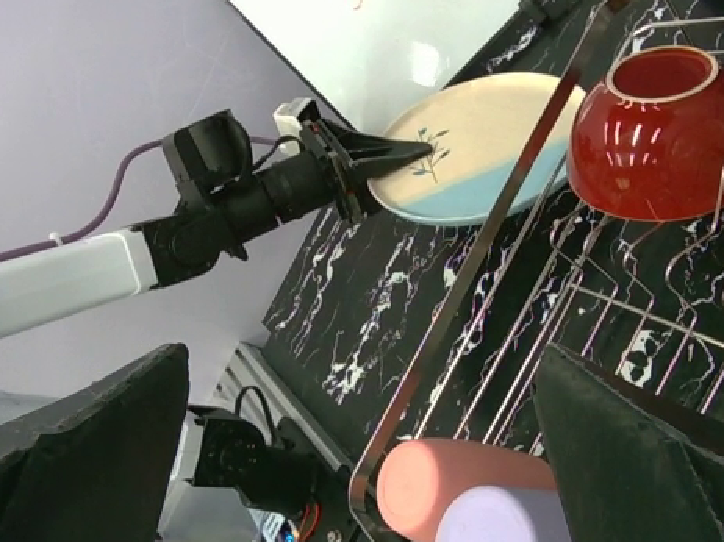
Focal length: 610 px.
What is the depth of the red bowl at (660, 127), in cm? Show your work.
True span ≈ 10.4 cm
Edges: (665, 47), (665, 219)
Span in pixels = 219 − 47 = 172 px
Distance = focal length × true span ÷ span in pixels = 610 × 10.4 ÷ 172 = 36.9 cm
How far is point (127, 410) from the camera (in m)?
0.112
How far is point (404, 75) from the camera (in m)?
0.705
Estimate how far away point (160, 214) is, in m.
0.794
